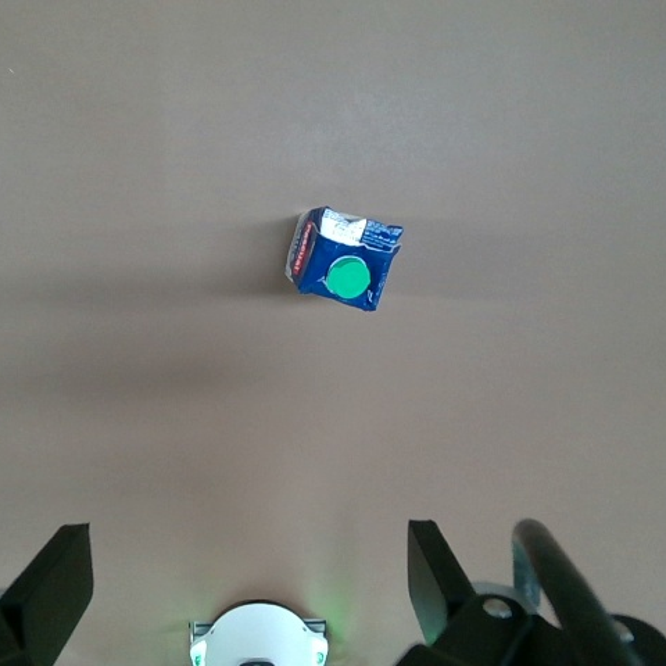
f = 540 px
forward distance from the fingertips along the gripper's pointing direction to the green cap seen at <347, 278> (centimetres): 26
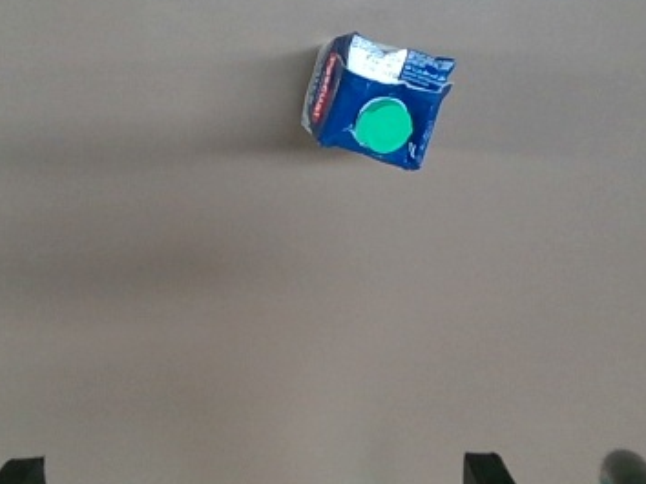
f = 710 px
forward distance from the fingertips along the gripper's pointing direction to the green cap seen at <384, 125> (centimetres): 26
